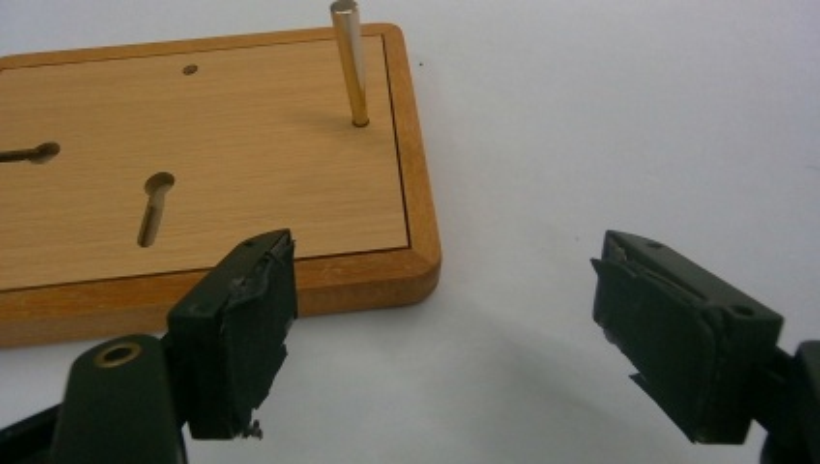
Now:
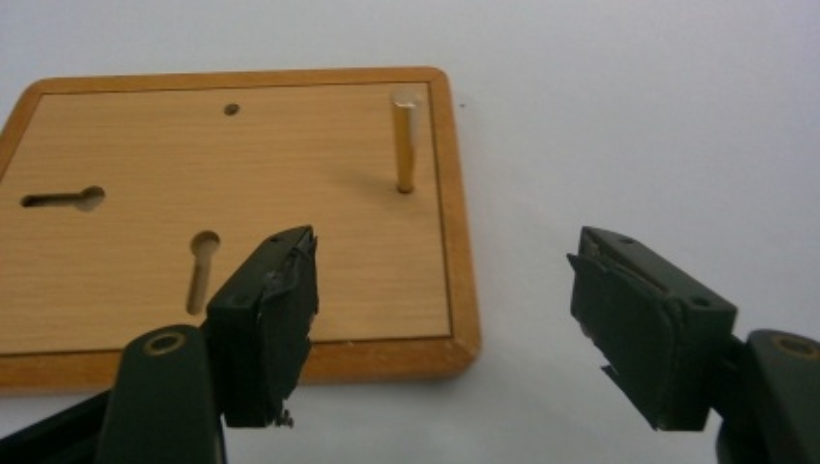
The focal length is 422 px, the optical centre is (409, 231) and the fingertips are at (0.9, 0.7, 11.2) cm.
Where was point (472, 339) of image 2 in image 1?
[431, 248]
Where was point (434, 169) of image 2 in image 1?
[389, 105]
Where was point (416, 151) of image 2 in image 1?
[370, 91]
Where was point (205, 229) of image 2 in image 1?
[161, 171]
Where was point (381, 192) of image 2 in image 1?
[337, 127]
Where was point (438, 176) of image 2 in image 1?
[392, 110]
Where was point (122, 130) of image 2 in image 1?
[81, 94]
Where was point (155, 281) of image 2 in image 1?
[107, 219]
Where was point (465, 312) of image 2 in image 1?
[422, 225]
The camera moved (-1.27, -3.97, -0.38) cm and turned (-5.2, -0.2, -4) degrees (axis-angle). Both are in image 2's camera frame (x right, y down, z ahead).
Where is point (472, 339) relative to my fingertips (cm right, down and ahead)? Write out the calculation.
Same point in image 1: (431, 248)
Lens distortion: small
With the camera's turn undone = (431, 248) rotated by (5.2, 0.2, 4) degrees = (433, 211)
Disparity in y = 211 - 339 = -128 px
Pixels from centre = 211 - 231 = -20 px
Depth = (focal length × move down - pixels from centre × move ahead) / disparity = (422 × (-3.97) - (-20) × (-0.38)) / (-128) = (-1675.34 - 7.6) / (-128) = -1682.94 / (-128) = 13.1 cm
Right of the camera = (x - centre x) × depth / focal length = (472 - 409) × 13.1 / 422 = 2.0 cm
Down from the camera = (y - centre y) × depth / focal length = (339 - 231) × 13.1 / 422 = 3.4 cm
From the fingertips = (right, down, depth) - fingertips = (2.0, 3.4, 13.1) - (0.9, 0.7, 11.2) = (1.1, 2.7, 1.9) cm
Between the fingers? no
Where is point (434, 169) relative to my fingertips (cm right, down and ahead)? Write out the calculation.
Same point in image 1: (389, 105)
Lens distortion: small
With the camera's turn undone = (389, 105) rotated by (5.2, 0.2, 4) degrees = (400, 61)
Disparity in y = 61 - 169 = -108 px
Pixels from centre = 61 - 231 = -170 px
Depth = (focal length × move down - pixels from centre × move ahead) / disparity = (422 × (-3.97) - (-170) × (-0.38)) / (-108) = (-1675.34 - 64.6) / (-108) = -1739.94 / (-108) = 16.1 cm
Right of the camera = (x - centre x) × depth / focal length = (434 - 409) × 16.1 / 422 = 1.0 cm
Down from the camera = (y - centre y) × depth / focal length = (169 - 231) × 16.1 / 422 = -2.4 cm
From the fingertips = (right, down, depth) - fingertips = (1.0, -2.4, 16.1) - (0.9, 0.7, 11.2) = (0.1, -3.1, 4.9) cm
Between the fingers? no
